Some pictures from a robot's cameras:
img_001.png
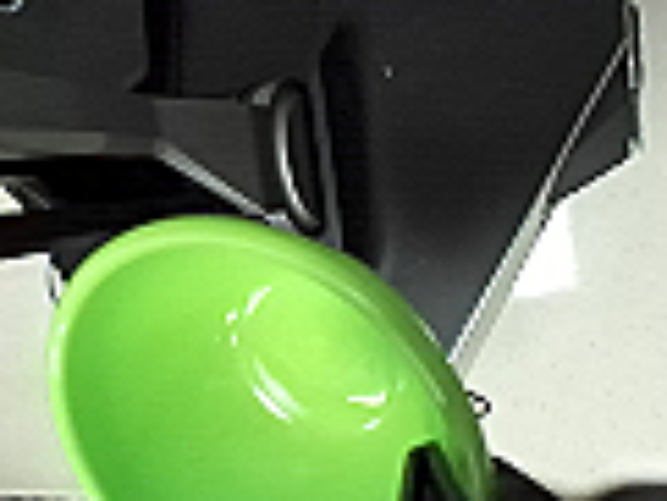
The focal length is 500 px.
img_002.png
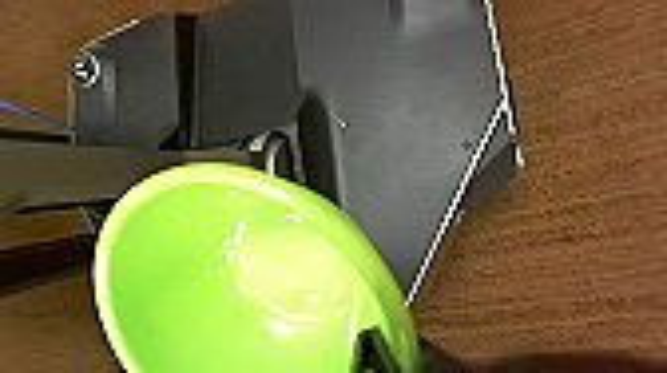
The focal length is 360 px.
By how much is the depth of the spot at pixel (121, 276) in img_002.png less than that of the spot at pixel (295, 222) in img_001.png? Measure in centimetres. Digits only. 23.3
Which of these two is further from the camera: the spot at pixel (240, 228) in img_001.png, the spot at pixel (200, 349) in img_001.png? spot at pixel (200, 349) in img_001.png
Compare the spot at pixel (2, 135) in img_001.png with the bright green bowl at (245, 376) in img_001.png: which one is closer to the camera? bright green bowl at (245, 376) in img_001.png
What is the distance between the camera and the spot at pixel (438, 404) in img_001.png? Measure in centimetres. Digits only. 13.6
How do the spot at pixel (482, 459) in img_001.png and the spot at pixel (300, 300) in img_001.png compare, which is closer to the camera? spot at pixel (482, 459) in img_001.png
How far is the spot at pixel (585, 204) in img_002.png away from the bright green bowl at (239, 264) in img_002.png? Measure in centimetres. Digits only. 65.0
